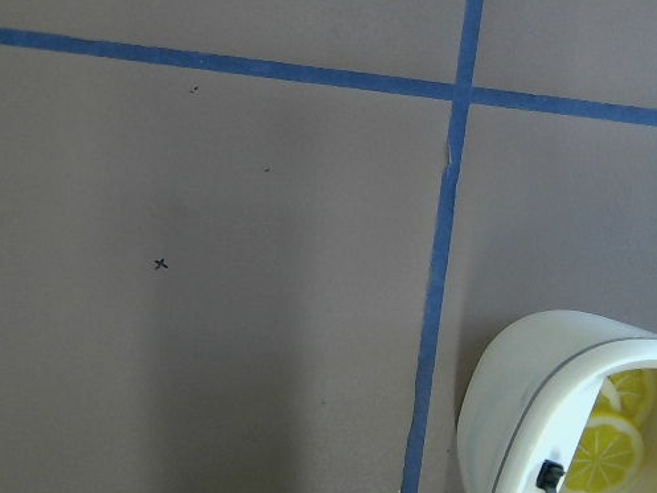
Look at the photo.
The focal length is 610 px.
What is the distance between point x=575, y=101 and point x=103, y=107, measured point to point in cm?
Answer:
28.4 cm
the depth at point x=374, y=420 in cm?
Answer:
37.4 cm
Does point x=103, y=107 fall at a range of less than 49 cm from the camera?
Answer:
yep
distance camera point x=442, y=109
(Unit: cm)
Answer:
36.2 cm
Along the viewing direction, how far away is point x=97, y=23 in cm?
Answer:
37.1 cm
distance from camera to point x=620, y=179 in cm?
Answer:
35.8 cm
What's the depth to point x=50, y=483 in cm?
Answer:
38.6 cm
What's the depth of point x=575, y=101 in this frame in cm?
Answer:
35.7 cm
